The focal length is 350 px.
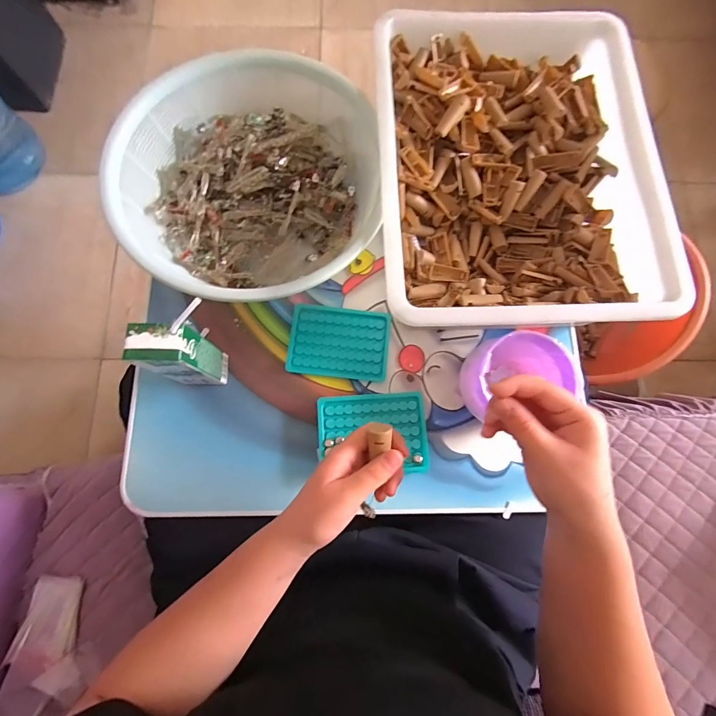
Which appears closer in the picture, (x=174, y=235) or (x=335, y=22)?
(x=174, y=235)

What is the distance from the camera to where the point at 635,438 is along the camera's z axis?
540mm

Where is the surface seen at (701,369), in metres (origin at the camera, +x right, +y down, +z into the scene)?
(1.000, 0.036, 1.024)

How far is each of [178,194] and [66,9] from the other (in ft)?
4.639

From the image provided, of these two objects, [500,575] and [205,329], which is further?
[205,329]

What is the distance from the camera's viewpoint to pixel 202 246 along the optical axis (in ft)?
1.570

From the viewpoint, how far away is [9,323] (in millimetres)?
995

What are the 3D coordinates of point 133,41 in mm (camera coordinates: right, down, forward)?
(-775, -1090, 1230)

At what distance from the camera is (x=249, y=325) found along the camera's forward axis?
1.548 feet

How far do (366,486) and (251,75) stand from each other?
52.2cm

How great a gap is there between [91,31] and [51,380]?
3.912 feet

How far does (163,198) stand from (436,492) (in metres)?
0.511

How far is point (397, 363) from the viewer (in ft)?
1.545

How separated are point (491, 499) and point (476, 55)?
0.580 m

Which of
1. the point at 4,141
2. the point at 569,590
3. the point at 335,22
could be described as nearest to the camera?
the point at 569,590

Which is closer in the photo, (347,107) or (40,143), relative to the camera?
(347,107)

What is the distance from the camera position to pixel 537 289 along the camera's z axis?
0.434 metres

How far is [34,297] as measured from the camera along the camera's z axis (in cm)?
103.2

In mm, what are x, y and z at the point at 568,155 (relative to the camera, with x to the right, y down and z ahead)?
(264, -253, 445)

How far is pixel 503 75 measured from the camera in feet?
1.566

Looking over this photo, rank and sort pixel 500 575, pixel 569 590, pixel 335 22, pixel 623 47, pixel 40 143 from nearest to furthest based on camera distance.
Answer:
pixel 569 590 → pixel 500 575 → pixel 623 47 → pixel 40 143 → pixel 335 22

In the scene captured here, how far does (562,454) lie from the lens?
0.847 ft

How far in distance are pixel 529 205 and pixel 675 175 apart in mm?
974
